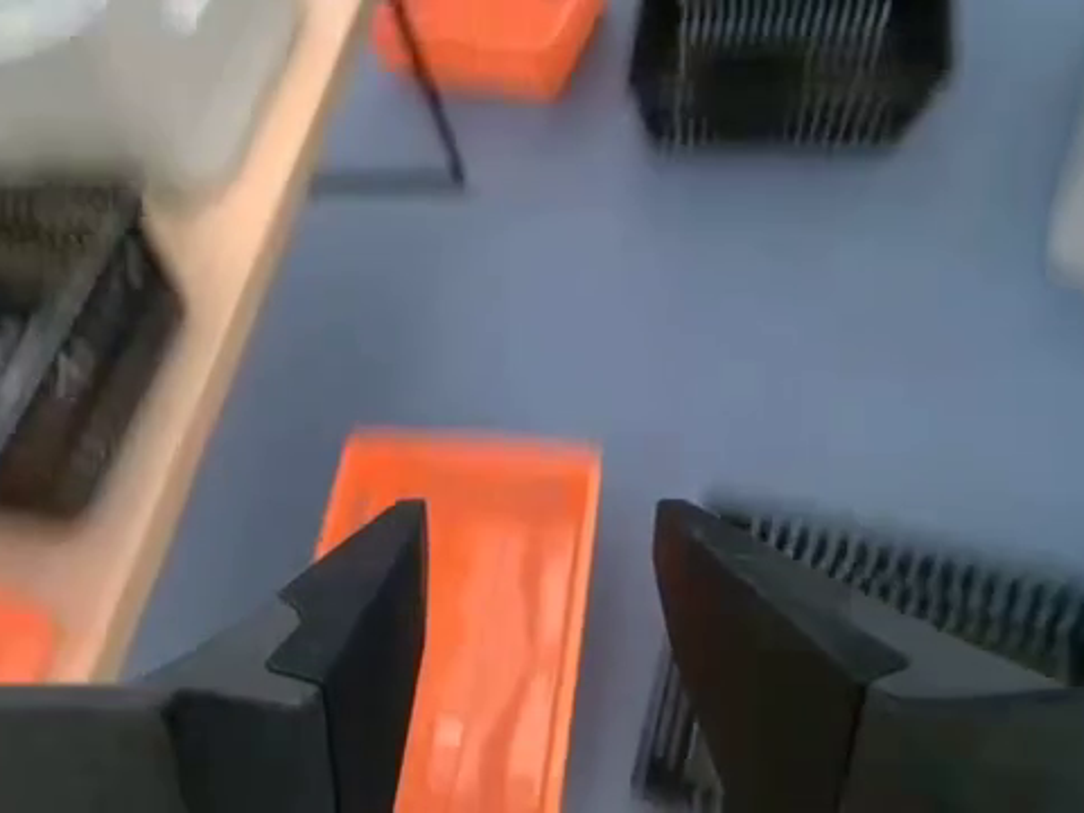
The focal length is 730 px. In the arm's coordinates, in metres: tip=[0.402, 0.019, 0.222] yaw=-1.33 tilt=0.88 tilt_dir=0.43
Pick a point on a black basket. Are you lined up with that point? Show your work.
Black basket: pixel (762, 71)
Where the gripper would land if lowered vertically: (622, 719)
Gap right in the image: about 0.114 m
Gap up in the image: about 0.331 m
Image right, in the arm's axes = (cos(yaw), sin(yaw)) = (cos(-1.33), sin(-1.33)) = (0.238, -0.971)
Image up, in the arm's axes = (-sin(yaw), cos(yaw)) = (0.971, 0.238)
Move = gap right * image right + gap up * image up = 0.114 * (0.238, -0.971) + 0.331 * (0.971, 0.238) = (0.349, -0.032) m
Goal = tip + move = (0.402, 0.019) + (0.349, -0.032) = (0.751, -0.013) m
Length of the move = sqrt(0.349^2 + (-0.032)^2) = 0.350 m
Lined up (within 0.02 m)? 0.350 >= 0.02, so no
